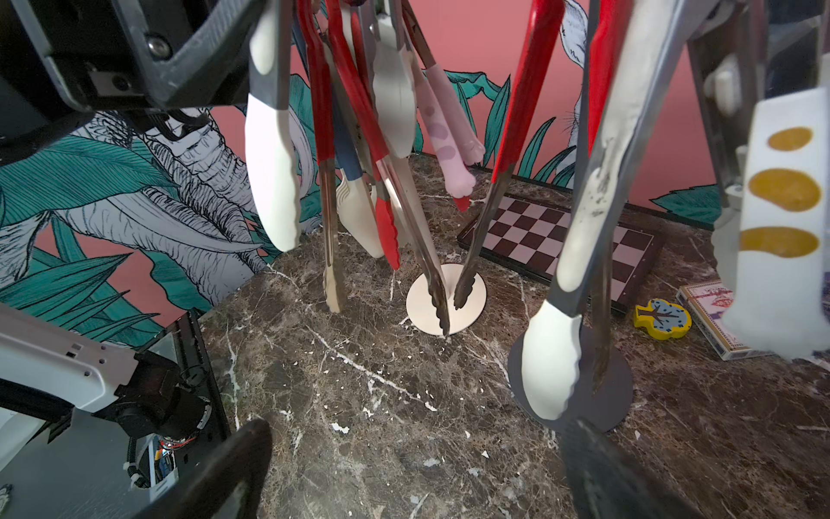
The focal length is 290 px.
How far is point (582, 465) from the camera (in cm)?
8.2
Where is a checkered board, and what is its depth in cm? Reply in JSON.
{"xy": [528, 225], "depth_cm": 51.5}
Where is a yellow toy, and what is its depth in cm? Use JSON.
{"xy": [664, 318], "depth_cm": 36.7}
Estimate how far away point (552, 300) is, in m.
0.150
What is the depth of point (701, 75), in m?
0.104
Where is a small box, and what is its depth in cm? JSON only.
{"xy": [704, 298], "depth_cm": 36.4}
